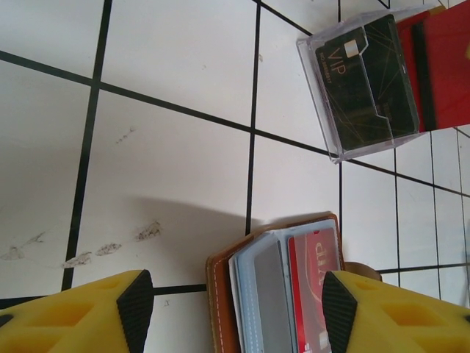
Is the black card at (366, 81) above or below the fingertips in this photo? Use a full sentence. The black card at (366, 81) appears above the fingertips in the photo.
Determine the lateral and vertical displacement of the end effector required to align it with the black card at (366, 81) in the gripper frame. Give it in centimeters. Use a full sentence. In its own frame, the gripper should go toward the black card at (366, 81) by 9.9 cm right and 4.1 cm up.
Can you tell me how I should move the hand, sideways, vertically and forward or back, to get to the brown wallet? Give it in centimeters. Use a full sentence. My fingers reach the brown wallet once I move 0.6 cm left, 6.1 cm down and 2.8 cm forward.
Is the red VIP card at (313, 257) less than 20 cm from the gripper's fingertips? yep
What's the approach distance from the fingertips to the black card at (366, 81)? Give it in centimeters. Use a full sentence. The gripper's remaining advance to be level with the black card at (366, 81) is 16.3 cm.
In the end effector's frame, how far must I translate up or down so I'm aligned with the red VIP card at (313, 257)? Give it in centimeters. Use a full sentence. The up/down move of the end effector in its own frame that lines it up with the red VIP card at (313, 257) is 6.9 cm down.
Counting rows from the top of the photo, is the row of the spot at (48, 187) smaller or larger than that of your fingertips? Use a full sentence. The row number is smaller for the spot at (48, 187).
